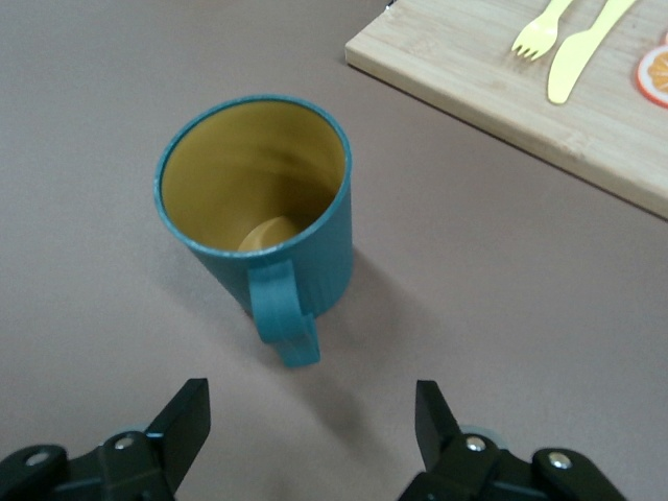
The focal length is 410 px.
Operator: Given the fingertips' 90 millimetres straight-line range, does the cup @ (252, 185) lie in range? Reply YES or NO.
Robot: NO
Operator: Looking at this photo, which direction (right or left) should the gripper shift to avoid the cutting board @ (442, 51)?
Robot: left
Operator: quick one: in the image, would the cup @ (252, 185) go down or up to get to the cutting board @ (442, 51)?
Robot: up
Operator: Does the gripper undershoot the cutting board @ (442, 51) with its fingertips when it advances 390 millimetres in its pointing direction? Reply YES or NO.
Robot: NO
